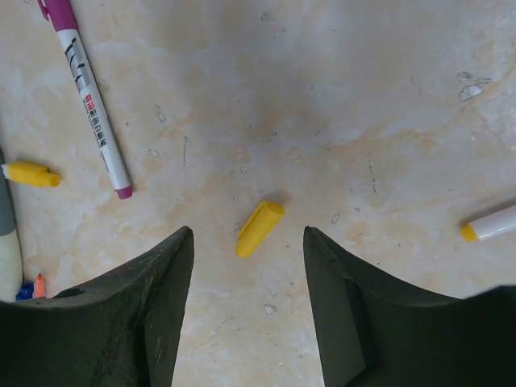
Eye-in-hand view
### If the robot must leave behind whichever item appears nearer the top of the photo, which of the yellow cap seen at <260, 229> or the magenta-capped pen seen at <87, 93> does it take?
the yellow cap

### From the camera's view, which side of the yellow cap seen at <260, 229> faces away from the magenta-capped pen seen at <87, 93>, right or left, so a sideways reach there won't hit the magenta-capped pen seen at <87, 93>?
right

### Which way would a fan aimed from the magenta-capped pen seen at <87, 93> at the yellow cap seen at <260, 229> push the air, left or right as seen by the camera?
right

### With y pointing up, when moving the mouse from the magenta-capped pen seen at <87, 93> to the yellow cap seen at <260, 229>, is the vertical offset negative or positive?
negative

